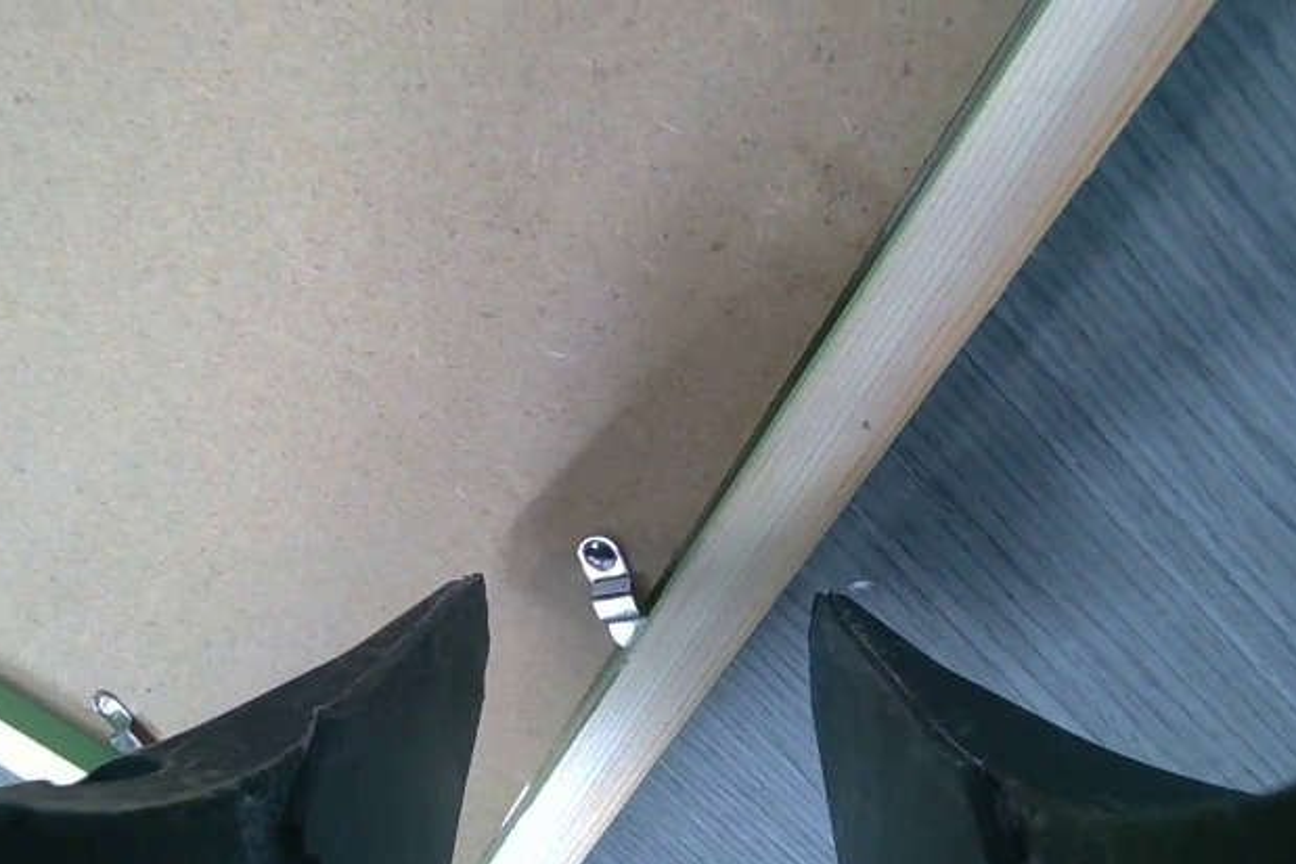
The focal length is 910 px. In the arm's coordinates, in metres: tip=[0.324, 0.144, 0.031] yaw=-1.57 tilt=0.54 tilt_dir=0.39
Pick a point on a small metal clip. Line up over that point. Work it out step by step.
Small metal clip: at (599, 555)
Where the gripper would land: (658, 572)
Error right in the image ~ -0.011 m
Error up in the image ~ 0.002 m
Image right, in the arm's axes = (cos(yaw), sin(yaw)) = (cos(-1.57), sin(-1.57)) = (0.001, -1.000)
Image up, in the arm's axes = (-sin(yaw), cos(yaw)) = (1.000, 0.001)
Move = error right * image right + error up * image up = -0.011 * (0.001, -1.000) + 0.002 * (1.000, 0.001) = (0.002, 0.011) m
Target = tip + move = (0.324, 0.144) + (0.002, 0.011) = (0.326, 0.155) m
Length of the move = sqrt(0.002**2 + 0.011**2) = 0.011 m
Already lined up (within 0.02 m)? 0.011 < 0.02, so yes
